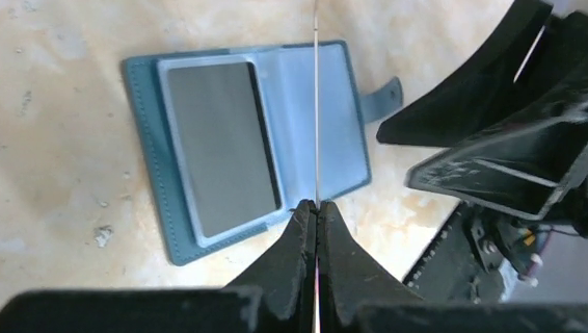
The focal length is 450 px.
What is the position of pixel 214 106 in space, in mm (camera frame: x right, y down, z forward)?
(-41, -31, 234)

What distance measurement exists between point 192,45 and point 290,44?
2.70 inches

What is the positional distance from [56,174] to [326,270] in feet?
0.49

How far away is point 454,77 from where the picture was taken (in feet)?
0.85

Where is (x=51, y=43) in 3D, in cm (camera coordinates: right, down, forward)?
(-10.3, -5.2, 19.4)

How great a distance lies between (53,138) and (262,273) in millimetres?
144

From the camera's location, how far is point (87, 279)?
7.92 inches

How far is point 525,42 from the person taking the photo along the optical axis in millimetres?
247

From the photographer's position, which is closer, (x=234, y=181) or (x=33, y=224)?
(x=33, y=224)

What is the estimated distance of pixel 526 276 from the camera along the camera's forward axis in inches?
18.89

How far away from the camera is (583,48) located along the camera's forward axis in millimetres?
222

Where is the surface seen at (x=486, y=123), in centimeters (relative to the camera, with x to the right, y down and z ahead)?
(12.1, -2.7, 27.3)

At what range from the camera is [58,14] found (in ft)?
0.64

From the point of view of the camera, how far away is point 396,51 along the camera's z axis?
357 millimetres

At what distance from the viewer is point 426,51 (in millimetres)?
387

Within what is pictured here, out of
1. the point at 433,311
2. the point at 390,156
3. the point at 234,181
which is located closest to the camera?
the point at 433,311

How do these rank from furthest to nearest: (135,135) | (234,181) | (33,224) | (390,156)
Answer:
(390,156) → (234,181) → (135,135) → (33,224)

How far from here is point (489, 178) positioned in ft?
0.77

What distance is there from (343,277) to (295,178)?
0.605ft

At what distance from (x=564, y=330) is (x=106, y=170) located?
204 millimetres

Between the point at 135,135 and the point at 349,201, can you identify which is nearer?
the point at 135,135

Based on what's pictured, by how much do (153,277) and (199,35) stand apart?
4.94 inches

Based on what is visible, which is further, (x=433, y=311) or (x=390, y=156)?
(x=390, y=156)
